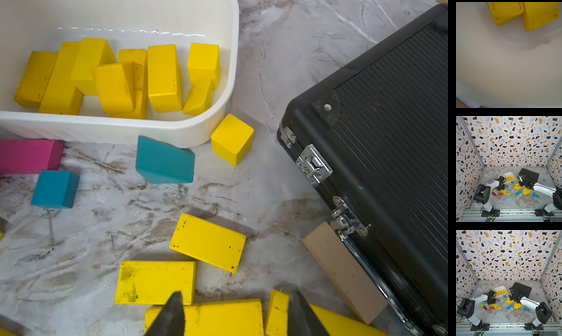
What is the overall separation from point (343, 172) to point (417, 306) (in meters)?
0.109

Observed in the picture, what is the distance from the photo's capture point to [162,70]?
9.55 inches

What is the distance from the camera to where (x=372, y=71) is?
0.201 m

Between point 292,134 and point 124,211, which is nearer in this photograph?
point 292,134

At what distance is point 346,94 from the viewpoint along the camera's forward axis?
195mm

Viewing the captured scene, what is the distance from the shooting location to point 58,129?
21.4 cm

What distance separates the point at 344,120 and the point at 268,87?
10.8 centimetres

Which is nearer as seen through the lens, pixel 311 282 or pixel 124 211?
pixel 311 282

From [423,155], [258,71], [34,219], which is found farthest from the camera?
[258,71]

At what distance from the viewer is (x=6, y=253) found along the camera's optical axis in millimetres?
224

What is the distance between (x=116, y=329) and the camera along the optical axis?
0.202 meters

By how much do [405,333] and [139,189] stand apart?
258mm

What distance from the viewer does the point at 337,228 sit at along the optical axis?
0.197m

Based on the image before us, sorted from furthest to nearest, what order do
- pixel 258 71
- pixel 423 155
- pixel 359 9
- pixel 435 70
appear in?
1. pixel 359 9
2. pixel 258 71
3. pixel 435 70
4. pixel 423 155

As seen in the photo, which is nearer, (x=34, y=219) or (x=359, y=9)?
(x=34, y=219)

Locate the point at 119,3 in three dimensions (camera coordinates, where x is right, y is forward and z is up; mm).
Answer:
(-114, 271, 167)

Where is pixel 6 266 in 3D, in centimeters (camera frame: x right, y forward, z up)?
(-18.8, 22.0, -8.0)

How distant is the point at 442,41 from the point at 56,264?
1.285 feet

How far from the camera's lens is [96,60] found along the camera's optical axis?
0.252m

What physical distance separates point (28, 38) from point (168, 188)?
0.222 meters

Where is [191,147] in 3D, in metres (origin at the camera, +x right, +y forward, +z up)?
(-0.033, 0.251, 0.019)

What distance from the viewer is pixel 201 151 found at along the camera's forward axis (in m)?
0.249

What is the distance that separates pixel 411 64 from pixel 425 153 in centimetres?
7.9
